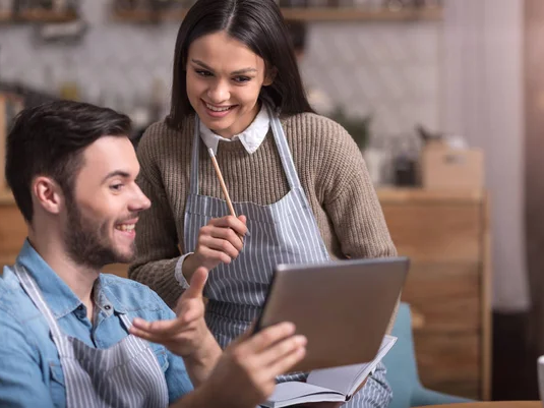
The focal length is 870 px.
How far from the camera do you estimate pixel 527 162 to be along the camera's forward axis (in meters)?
4.76

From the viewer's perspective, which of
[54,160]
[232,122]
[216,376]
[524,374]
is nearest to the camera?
[216,376]

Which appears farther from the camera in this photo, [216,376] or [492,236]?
[492,236]

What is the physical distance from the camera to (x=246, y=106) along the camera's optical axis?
177cm

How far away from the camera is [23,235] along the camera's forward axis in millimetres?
3980

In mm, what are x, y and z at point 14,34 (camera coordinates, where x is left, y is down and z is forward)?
(1421, -938, 4769)

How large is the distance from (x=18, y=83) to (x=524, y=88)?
2.74 meters

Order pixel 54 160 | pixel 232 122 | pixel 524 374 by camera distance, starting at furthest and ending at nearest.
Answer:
pixel 524 374
pixel 232 122
pixel 54 160

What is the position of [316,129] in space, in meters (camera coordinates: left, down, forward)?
(-0.10, -0.16, 1.86)

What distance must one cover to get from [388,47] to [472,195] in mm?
1164

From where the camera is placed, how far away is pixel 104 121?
1.39m

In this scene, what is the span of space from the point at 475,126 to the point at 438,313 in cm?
116

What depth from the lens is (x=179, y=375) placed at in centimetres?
155

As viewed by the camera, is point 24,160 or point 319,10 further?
point 319,10

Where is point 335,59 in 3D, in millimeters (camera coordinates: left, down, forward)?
(-348, -797, 4787)

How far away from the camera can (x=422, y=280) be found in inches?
160

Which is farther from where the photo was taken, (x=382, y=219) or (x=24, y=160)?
(x=382, y=219)

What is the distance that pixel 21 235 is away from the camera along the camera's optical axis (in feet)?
13.1

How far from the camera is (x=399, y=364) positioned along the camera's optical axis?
227 centimetres

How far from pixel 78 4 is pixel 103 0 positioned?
135 millimetres

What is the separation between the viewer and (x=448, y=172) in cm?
408

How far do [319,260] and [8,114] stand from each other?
2.55 m

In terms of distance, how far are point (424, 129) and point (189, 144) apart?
9.69 ft
